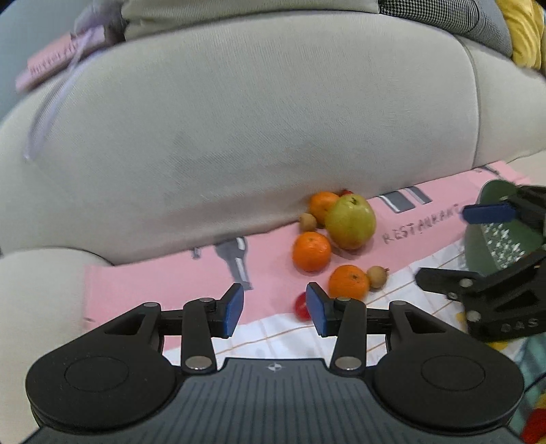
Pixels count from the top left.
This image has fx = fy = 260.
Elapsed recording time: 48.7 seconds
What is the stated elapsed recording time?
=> The elapsed recording time is 48.7 seconds.
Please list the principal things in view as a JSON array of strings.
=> ["sofa", "cushions", "patterned cloth", "orange round fruits", "green round fruit", "red round item", "small brown round items", "green container", "black robotic grippers"]
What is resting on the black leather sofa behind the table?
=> The sofa is light grey; cushions rest on it.
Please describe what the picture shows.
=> Black robotic grippers are positioned over a pink and white patterned cloth bearing several round, fruit-like items, with a light-coloured sofa behind it.
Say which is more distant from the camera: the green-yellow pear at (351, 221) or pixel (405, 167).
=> pixel (405, 167)
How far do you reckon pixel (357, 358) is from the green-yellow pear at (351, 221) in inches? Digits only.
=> 8.8
